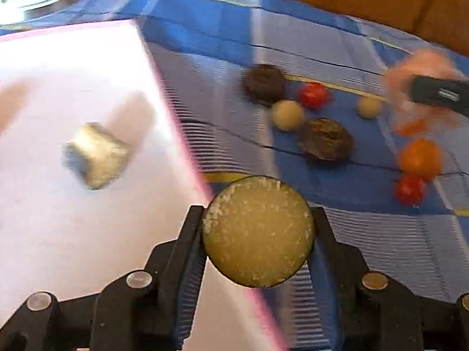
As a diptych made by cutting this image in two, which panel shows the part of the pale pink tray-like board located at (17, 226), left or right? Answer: left
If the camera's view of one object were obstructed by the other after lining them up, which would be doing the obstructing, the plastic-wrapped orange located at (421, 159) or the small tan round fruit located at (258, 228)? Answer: the small tan round fruit
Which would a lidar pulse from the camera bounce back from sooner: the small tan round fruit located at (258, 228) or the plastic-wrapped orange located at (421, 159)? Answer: the small tan round fruit
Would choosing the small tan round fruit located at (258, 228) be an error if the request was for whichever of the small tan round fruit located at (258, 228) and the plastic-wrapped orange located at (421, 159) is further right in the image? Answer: yes
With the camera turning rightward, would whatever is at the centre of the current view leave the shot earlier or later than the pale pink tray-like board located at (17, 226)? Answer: later
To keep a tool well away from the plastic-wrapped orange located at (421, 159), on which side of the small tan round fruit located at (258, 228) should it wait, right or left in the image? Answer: left
